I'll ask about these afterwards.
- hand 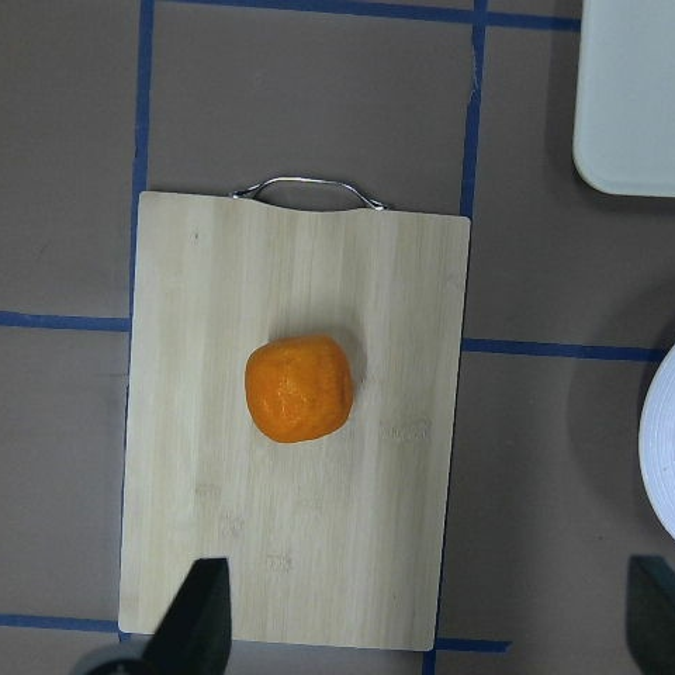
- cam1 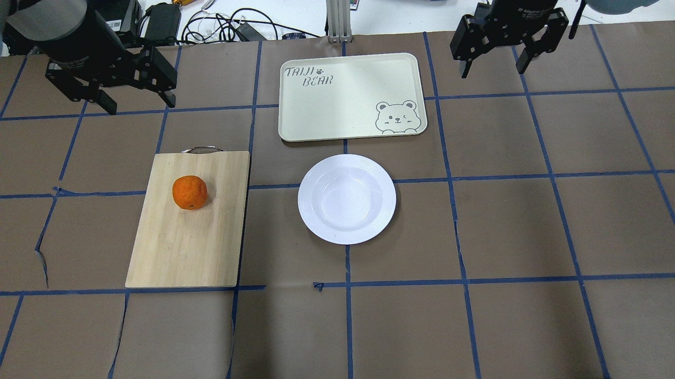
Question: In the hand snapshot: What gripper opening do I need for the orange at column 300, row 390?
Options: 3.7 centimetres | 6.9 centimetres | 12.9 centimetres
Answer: 6.9 centimetres

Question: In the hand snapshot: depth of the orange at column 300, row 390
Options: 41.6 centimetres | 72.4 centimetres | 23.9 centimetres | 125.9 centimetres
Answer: 41.6 centimetres

